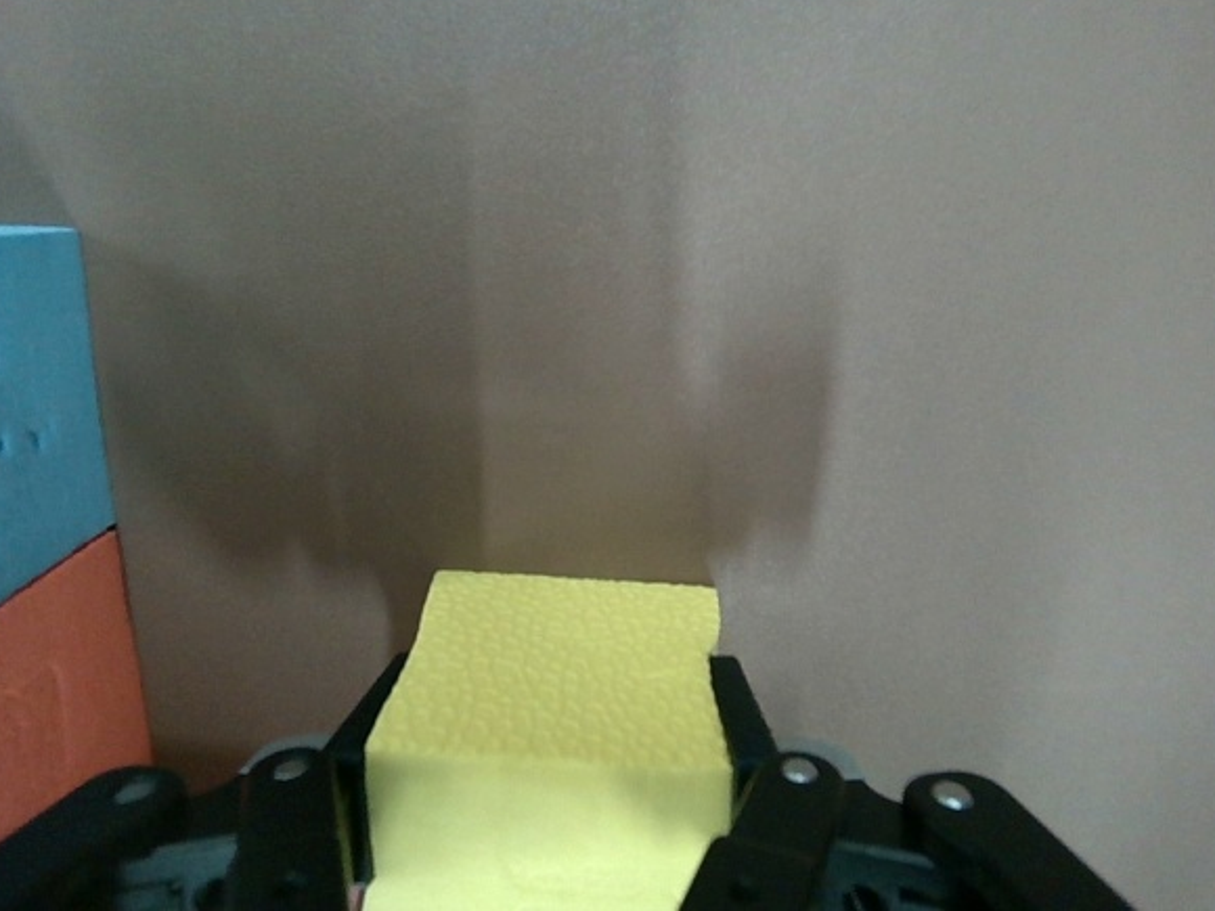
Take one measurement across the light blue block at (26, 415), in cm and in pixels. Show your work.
Physical size ~ 6.2 cm
Edge pixels: (26, 229), (26, 583)
Size in the image = 583 - 229 = 354 px
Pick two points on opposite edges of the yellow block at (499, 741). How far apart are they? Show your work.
Physical size ~ 5.3 cm
Edge pixels: (369, 740), (723, 745)
Size in the image = sqrt((723 - 369)**2 + (745 - 740)**2) = 354 px
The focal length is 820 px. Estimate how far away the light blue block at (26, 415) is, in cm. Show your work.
Depth = focal length * physical size / size in the image = 820 * 6.2 / 354 = 14.4 cm
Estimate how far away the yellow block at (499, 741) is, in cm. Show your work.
Depth = focal length * physical size / size in the image = 820 * 5.3 / 354 = 12.3 cm
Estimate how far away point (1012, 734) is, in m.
0.187
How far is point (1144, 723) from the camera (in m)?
0.187
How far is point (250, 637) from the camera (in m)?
0.176
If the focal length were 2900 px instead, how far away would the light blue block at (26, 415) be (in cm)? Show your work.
Depth = focal length * physical size / size in the image = 2900 * 6.2 / 354 = 50.8 cm
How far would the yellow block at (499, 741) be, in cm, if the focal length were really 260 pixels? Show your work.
Depth = focal length * physical size / size in the image = 260 * 5.3 / 354 = 3.9 cm
